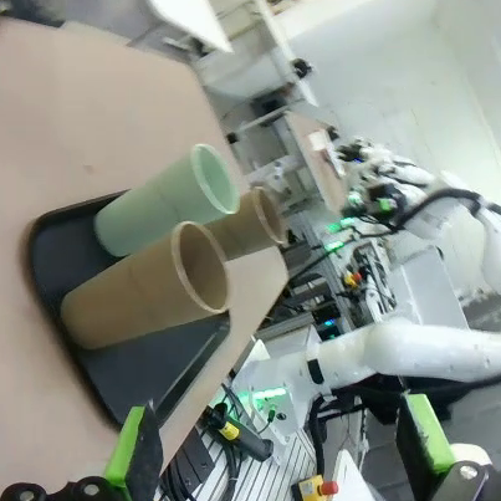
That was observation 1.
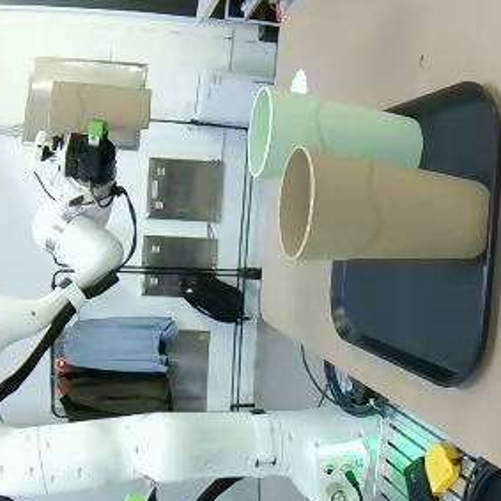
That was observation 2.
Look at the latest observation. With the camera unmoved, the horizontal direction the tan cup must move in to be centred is left.
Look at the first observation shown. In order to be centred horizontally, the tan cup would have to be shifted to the right.
